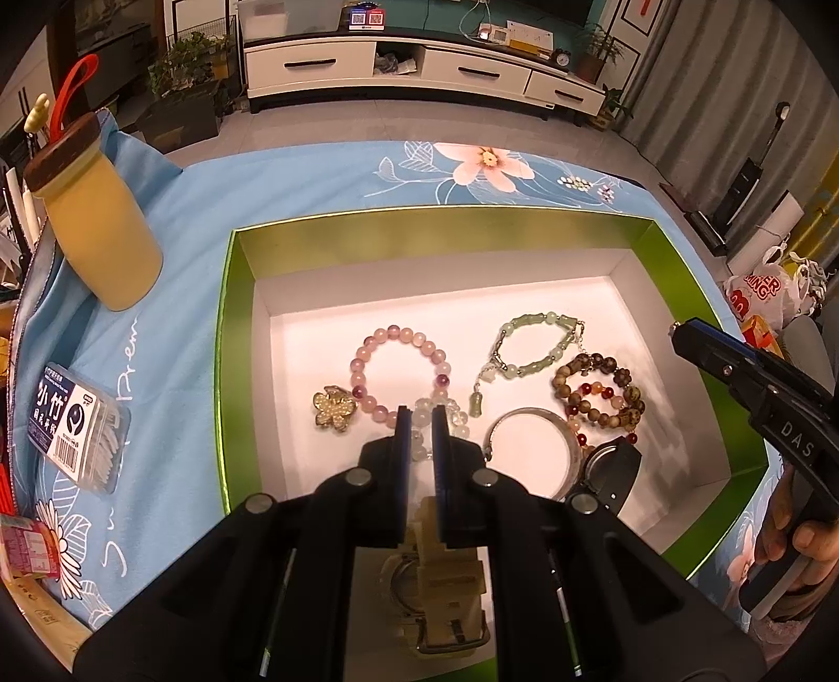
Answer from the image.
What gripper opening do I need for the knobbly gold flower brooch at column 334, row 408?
2.1cm.
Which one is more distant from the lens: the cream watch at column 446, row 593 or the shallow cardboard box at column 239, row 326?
The shallow cardboard box.
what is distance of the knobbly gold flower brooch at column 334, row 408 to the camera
14.8cm.
